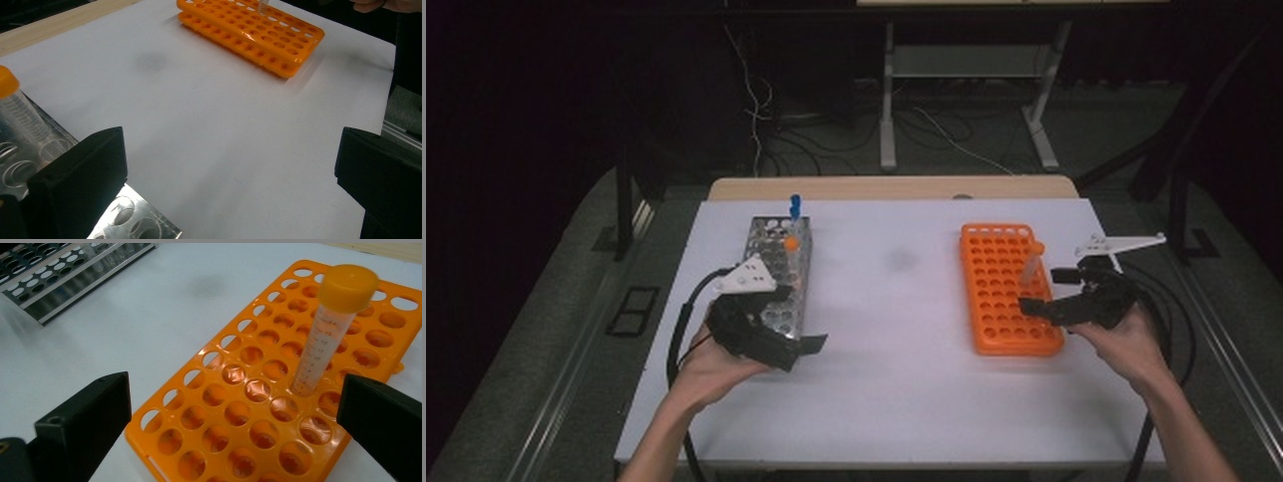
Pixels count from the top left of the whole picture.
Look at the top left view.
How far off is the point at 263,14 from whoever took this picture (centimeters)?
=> 38.2
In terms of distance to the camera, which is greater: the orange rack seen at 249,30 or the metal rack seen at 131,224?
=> orange rack
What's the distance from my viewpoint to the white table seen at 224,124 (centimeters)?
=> 28.5
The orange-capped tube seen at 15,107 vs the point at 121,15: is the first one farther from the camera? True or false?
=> false
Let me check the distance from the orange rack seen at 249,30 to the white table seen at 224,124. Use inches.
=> 6.5
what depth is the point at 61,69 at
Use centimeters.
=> 30.9
